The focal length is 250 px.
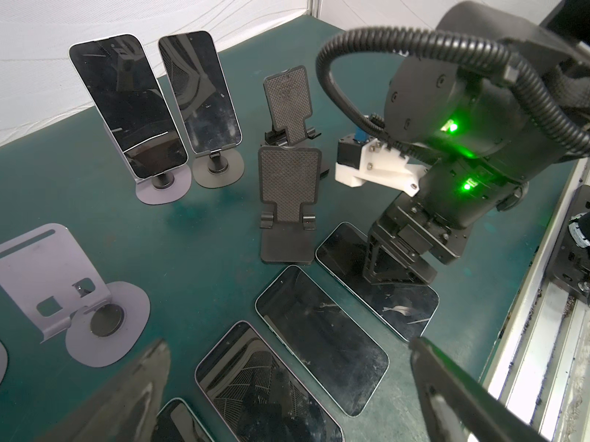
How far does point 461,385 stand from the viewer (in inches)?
2.92

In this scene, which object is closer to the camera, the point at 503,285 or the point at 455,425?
the point at 455,425

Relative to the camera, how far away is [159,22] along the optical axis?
484 millimetres

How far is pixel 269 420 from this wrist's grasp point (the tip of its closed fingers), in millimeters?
196

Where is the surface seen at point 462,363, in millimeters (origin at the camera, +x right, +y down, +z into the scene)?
(182, 144, 279)

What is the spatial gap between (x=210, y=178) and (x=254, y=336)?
0.764ft

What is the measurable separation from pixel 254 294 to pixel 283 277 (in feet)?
0.130

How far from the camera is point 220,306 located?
29.5cm

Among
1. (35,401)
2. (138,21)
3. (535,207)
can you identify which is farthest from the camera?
(138,21)

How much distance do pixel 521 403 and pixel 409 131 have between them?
301 mm

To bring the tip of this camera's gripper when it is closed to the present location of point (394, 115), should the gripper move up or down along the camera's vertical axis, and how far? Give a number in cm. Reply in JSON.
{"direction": "up", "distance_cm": 10.9}

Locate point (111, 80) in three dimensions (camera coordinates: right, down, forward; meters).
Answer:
(-0.204, -0.146, 0.263)

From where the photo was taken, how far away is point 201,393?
0.252 metres

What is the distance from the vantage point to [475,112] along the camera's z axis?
121mm

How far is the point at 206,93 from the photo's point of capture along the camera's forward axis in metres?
0.327

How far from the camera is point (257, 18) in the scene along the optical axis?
64.2 centimetres

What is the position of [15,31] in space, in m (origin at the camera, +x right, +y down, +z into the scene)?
(-0.428, -0.270, 0.354)

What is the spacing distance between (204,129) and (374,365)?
338 millimetres

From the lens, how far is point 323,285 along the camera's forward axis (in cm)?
31.3

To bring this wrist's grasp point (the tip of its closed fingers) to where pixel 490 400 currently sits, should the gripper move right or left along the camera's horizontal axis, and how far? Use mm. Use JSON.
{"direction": "right", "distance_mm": 55}

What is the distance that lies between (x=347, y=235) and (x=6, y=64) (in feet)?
1.914

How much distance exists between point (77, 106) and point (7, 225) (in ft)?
0.839

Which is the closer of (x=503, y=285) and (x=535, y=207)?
(x=503, y=285)

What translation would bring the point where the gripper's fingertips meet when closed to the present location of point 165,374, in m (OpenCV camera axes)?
(-0.044, 0.005, -0.004)

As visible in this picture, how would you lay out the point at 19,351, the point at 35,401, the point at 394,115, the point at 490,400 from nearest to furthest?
1. the point at 490,400
2. the point at 394,115
3. the point at 35,401
4. the point at 19,351

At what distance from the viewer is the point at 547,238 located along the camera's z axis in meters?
0.360

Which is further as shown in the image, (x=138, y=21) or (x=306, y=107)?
(x=138, y=21)
